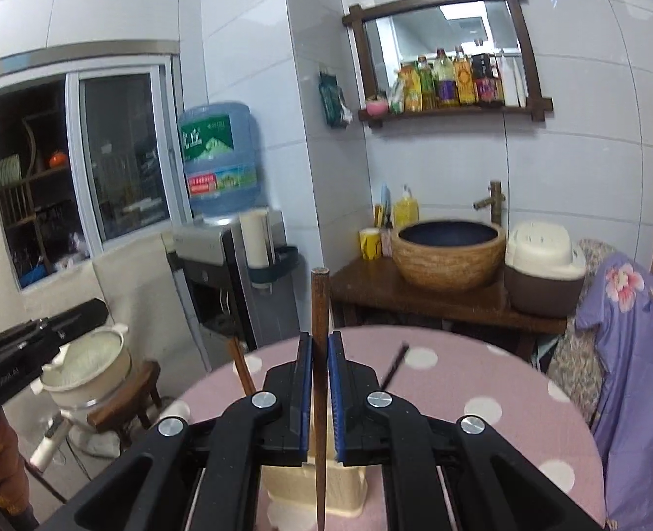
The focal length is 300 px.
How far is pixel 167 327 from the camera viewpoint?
1073 millimetres

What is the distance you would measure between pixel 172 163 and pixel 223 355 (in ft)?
2.635

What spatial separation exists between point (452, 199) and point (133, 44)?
1.424m

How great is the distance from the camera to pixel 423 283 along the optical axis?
0.858 meters

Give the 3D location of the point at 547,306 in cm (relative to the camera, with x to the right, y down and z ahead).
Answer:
(54.4, 10.1, 59.1)

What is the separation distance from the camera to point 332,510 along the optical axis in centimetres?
30.1

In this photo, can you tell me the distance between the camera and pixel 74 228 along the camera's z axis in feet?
2.620

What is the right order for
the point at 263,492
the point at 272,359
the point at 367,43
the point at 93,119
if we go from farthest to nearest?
the point at 367,43
the point at 93,119
the point at 272,359
the point at 263,492

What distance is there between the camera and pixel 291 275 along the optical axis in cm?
117.6

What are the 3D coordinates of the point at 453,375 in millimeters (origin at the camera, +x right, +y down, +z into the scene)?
(248, 215, 526)

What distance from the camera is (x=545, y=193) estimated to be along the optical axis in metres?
0.873

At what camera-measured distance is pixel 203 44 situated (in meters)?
0.998

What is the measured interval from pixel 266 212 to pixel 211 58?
0.801m

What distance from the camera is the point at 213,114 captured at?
0.823m

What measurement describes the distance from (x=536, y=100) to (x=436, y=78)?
375mm

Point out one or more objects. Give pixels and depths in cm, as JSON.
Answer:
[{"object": "brown chopstick", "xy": [320, 310], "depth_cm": 11.4}, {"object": "holder", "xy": [343, 492], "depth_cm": 26.8}]

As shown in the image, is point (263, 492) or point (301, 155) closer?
point (263, 492)

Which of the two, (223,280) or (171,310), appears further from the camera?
(171,310)
